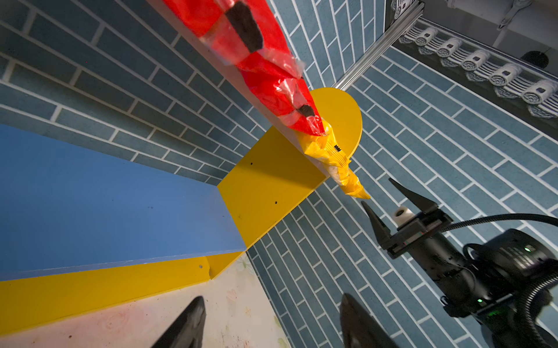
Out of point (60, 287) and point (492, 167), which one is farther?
point (492, 167)

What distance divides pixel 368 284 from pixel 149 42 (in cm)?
76.2

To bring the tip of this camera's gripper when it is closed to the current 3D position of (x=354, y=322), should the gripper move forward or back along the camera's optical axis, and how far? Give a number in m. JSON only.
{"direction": "back", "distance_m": 0.019}

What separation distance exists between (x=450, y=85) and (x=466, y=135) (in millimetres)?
151

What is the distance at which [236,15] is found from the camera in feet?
0.255

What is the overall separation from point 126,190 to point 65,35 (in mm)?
234

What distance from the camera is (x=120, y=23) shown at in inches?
12.59

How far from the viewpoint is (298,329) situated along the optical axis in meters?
0.671

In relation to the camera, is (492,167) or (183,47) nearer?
(183,47)

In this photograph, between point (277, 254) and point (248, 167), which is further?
point (277, 254)

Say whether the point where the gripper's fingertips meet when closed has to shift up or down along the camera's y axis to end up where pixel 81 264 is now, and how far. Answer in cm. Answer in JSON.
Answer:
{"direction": "down", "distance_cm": 2.7}

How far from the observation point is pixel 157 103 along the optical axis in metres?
0.438

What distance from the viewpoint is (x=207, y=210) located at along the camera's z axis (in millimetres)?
465

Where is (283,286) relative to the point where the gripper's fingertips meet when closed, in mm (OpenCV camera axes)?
(44, 279, 626)

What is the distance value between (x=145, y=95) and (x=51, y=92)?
13.7 centimetres

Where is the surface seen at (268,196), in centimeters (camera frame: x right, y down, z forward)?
(-0.8, 1.5, 48.5)

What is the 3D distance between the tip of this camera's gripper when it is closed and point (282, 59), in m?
0.115

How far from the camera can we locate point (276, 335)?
58.9cm

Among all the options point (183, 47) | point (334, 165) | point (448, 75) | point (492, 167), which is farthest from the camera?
point (448, 75)

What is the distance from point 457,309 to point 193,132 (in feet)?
2.060

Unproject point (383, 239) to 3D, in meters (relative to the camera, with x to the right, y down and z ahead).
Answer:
(0.180, 0.075, 0.313)

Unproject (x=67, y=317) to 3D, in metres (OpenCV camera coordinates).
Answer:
(-0.297, 0.172, 0.283)

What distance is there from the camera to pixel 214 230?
1.438ft

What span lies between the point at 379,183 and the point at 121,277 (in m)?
0.690

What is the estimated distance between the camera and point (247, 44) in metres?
0.087

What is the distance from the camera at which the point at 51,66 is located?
0.314 m

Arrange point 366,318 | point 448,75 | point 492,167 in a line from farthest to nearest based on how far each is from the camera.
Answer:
1. point 448,75
2. point 492,167
3. point 366,318
